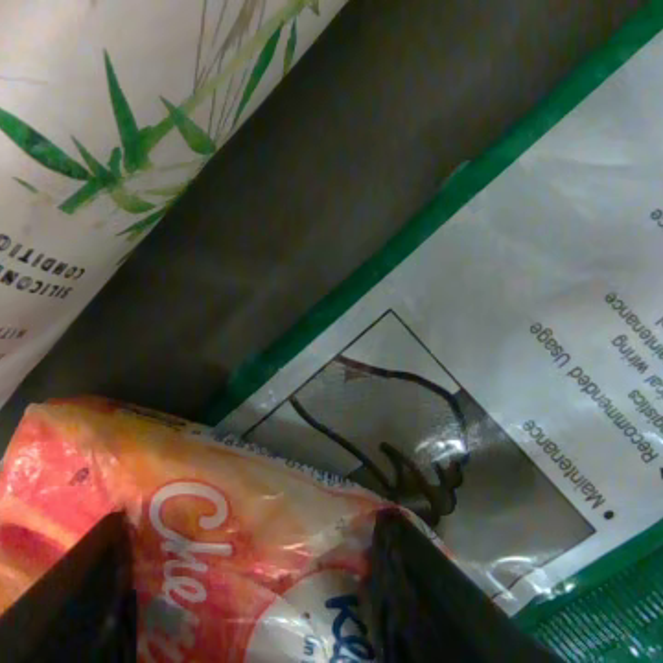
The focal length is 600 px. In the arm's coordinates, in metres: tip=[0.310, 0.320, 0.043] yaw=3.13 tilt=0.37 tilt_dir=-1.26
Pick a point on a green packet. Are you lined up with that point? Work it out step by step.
Green packet: at (575, 350)
Where the gripper would land: (249, 544)
Offset right in the picture ≈ 0.052 m
Offset up in the picture ≈ 0.032 m
Picture right, in the arm's axes = (cos(yaw), sin(yaw)) = (cos(3.13), sin(3.13)) = (-1.000, 0.012)
Picture up, in the arm's axes = (-sin(yaw), cos(yaw)) = (-0.012, -1.000)
Move = offset right × picture right + offset up × picture up = 0.052 × (-1.000, 0.012) + 0.032 × (-0.012, -1.000) = (-0.052, -0.031) m
New position = tip + move = (0.310, 0.320) + (-0.052, -0.031) = (0.258, 0.289) m
Length of the move = √((-0.052)² + (-0.031)²) = 0.061 m
Lined up (within 0.02 m)? 0.061 ≥ 0.02, so no
